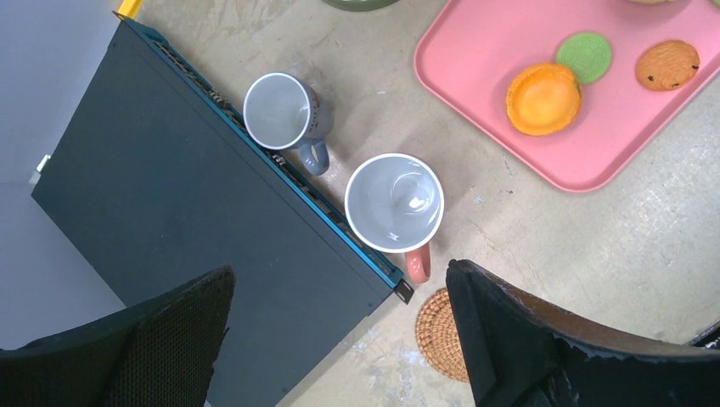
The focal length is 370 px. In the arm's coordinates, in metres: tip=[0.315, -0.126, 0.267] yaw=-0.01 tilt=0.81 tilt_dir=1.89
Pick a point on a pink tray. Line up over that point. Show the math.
Pink tray: at (488, 37)
Spot straight below the gripper: (420, 221)
Gap right in the image ≈ 0.052 m
Gap up in the image ≈ 0.174 m
Image right, in the arm's axes = (cos(yaw), sin(yaw)) = (cos(-0.01), sin(-0.01)) = (1.000, -0.010)
Image up, in the arm's axes = (-sin(yaw), cos(yaw)) = (0.010, 1.000)
Move = gap right · image right + gap up · image up = 0.052 · (1.000, -0.010) + 0.174 · (0.010, 1.000) = (0.054, 0.173) m
Goal = tip + move = (0.315, -0.126) + (0.054, 0.173) = (0.369, 0.047) m
Distance to move = √(0.054² + 0.173²) = 0.181 m
Lined up before moving (within 0.02 m)? 0.181 ≥ 0.02, so no
